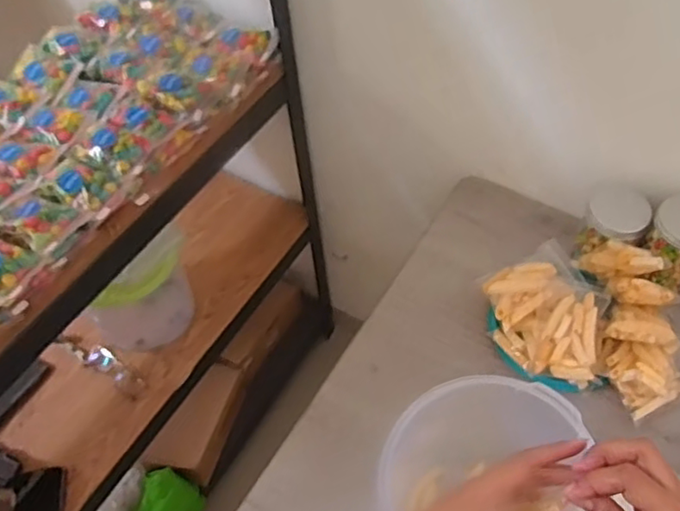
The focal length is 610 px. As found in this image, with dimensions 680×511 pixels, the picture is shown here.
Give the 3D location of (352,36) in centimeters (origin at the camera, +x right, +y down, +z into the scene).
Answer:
(2.8, -33.1, 102.1)

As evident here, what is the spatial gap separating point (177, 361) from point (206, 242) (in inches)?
10.24

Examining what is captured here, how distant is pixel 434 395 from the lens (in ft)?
1.981

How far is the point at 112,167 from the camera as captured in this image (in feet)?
2.895

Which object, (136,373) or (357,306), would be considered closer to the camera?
(136,373)

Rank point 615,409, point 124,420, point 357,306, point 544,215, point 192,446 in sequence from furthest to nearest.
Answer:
point 357,306 > point 192,446 > point 124,420 > point 544,215 > point 615,409

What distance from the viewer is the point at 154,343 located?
3.986 ft

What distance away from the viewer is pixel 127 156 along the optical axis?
0.896m

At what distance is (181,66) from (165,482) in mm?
798

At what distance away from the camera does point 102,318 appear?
116.3cm

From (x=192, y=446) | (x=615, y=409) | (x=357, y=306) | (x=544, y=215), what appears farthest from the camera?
(x=357, y=306)

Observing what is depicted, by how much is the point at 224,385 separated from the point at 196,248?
0.337 meters

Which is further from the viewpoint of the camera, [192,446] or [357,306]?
[357,306]

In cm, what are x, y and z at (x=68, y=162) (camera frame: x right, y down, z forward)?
(-35.2, -11.2, 89.9)

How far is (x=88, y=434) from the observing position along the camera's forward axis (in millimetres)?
1079

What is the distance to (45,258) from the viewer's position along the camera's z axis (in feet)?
2.663

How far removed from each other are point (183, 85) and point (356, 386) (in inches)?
20.30

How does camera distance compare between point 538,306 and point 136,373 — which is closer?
point 538,306

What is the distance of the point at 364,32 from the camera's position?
1.006 metres

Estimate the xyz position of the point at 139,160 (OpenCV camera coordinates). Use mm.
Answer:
(-264, -118, 902)

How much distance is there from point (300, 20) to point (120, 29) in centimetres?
27.7

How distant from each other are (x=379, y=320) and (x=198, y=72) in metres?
0.469

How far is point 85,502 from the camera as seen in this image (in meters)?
1.021
